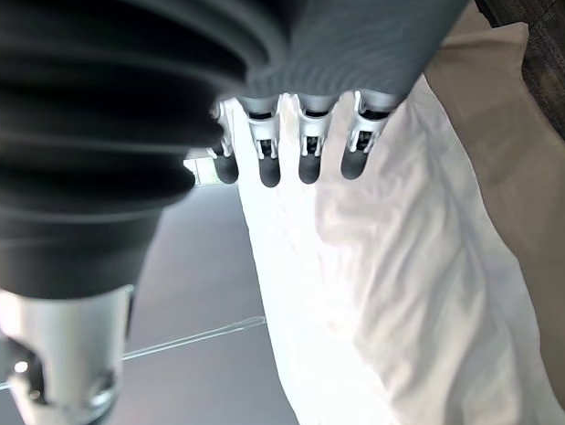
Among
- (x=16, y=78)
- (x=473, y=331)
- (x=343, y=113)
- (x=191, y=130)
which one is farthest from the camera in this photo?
(x=343, y=113)

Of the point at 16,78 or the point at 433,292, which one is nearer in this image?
the point at 16,78

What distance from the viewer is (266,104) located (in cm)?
12.4

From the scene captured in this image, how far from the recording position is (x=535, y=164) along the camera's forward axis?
0.40m

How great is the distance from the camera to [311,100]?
11.8 centimetres

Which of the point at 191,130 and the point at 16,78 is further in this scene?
the point at 191,130

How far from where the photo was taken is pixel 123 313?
8.5cm

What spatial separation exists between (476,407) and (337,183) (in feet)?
0.94

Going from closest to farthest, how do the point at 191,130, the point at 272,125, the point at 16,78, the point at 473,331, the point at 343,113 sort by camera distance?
the point at 16,78 → the point at 191,130 → the point at 272,125 → the point at 473,331 → the point at 343,113

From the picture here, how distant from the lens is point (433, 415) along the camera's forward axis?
0.31m

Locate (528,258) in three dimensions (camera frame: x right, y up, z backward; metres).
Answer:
(0.299, -0.056, -0.359)

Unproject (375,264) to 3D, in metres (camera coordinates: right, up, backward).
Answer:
(0.112, -0.063, -0.350)

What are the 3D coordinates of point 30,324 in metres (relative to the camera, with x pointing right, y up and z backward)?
(-0.061, -0.027, -0.067)

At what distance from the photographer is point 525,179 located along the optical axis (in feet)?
1.27

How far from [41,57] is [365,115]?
0.381 feet

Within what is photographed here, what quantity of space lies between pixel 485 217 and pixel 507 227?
0.102 ft

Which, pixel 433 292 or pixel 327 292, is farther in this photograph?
pixel 327 292

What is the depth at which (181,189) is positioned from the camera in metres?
0.08

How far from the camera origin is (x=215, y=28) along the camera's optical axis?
58 mm

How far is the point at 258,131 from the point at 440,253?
0.28m

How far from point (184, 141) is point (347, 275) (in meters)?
0.34

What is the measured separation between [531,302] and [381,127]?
35.0 centimetres

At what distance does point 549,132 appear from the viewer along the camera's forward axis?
1.353ft
